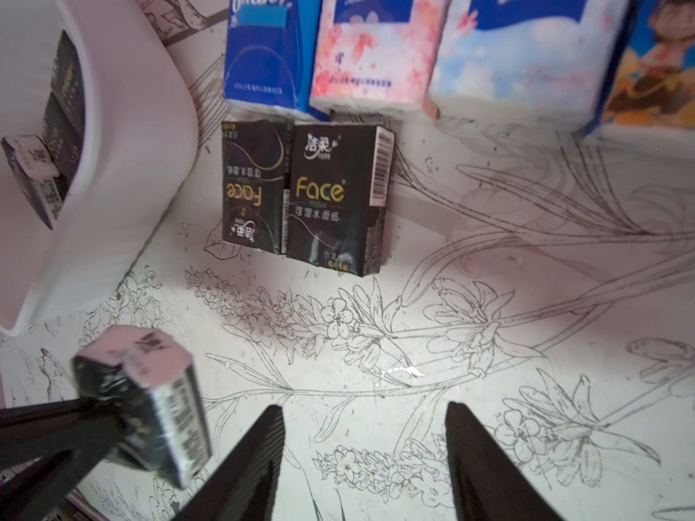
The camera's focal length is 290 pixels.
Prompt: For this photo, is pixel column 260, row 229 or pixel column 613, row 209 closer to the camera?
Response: pixel column 613, row 209

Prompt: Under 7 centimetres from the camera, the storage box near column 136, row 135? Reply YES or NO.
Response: NO

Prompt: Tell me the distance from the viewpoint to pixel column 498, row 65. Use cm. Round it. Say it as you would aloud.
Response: nine centimetres

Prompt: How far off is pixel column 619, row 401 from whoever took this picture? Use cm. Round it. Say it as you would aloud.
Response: eleven centimetres

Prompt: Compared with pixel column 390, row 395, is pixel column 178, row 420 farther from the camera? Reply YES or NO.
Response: NO

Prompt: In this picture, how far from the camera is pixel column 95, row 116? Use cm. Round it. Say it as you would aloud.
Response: fourteen centimetres

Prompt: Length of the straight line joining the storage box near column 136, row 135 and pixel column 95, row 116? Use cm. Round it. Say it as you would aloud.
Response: two centimetres

